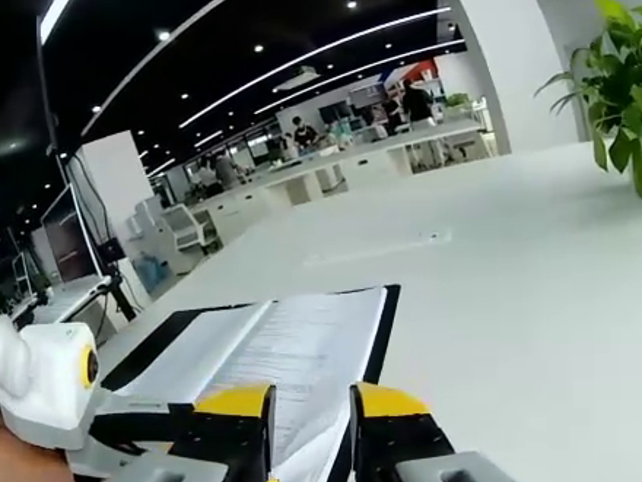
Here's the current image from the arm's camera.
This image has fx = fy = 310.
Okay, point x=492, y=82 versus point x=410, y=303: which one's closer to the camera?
Point x=410, y=303
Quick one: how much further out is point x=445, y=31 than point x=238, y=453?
199.3 inches
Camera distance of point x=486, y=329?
10.6 inches
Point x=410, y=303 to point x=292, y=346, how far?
6.0 inches
